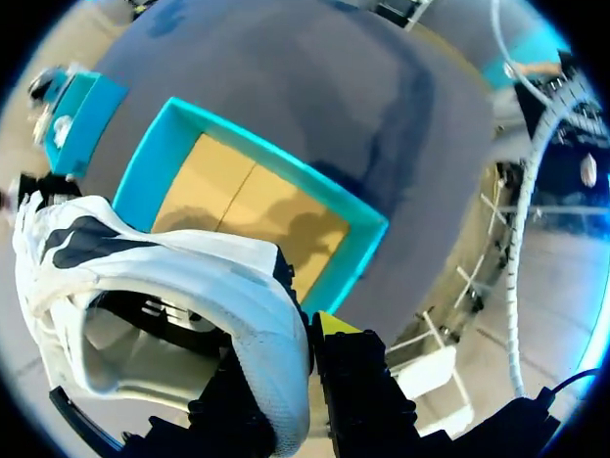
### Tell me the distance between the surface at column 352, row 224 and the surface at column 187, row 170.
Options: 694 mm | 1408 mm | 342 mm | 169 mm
342 mm

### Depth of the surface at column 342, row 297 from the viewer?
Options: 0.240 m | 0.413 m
0.240 m

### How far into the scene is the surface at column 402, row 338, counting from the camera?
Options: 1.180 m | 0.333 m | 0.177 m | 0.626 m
1.180 m

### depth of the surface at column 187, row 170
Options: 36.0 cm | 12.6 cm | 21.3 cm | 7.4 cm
36.0 cm

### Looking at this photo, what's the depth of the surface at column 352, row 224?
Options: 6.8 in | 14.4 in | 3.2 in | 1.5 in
14.4 in

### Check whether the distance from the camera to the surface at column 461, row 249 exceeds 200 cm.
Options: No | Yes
No

